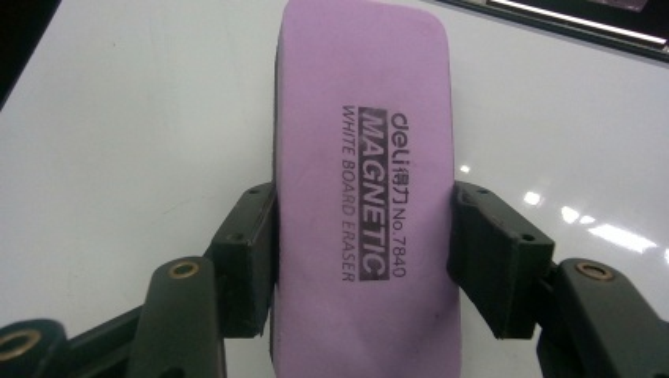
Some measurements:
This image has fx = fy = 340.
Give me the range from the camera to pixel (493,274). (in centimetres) Depth: 7.5 centimetres.
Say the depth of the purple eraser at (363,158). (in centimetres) Roughly 9.0 centimetres.
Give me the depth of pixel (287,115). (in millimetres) 88 millimetres, roughly.
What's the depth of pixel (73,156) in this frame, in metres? Roughly 0.174 metres.
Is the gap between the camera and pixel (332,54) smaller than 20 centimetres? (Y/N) Y
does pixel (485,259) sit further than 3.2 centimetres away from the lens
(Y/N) Y
